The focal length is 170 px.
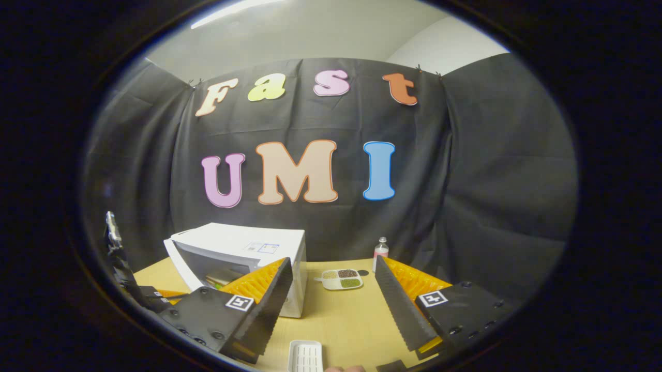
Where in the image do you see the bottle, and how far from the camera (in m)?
(381, 250), 0.611 m

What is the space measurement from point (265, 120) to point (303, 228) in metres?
0.609

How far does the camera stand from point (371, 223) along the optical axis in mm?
751

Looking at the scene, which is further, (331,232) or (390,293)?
(331,232)

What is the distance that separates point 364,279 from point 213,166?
932 millimetres

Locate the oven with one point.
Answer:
(222,278)

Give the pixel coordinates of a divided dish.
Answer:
(341,279)

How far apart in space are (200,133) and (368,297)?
1196 millimetres

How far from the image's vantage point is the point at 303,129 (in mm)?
685

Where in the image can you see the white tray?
[305, 356]

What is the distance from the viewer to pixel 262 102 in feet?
2.171

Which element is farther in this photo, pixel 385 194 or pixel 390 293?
pixel 385 194

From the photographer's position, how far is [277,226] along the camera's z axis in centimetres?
71.9

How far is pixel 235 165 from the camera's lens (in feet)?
2.228

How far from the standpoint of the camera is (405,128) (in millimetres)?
702

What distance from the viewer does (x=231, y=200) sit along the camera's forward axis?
2.276 ft

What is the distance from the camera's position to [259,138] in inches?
26.71

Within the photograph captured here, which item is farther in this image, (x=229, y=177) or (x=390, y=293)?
(x=229, y=177)

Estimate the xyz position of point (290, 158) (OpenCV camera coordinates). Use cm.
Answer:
(-18.2, -15.6, 69.1)

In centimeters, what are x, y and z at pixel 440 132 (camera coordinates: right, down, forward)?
(57.9, -34.6, 68.0)

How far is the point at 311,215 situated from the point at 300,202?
82 mm

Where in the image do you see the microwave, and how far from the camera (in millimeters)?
[243,253], 344 millimeters
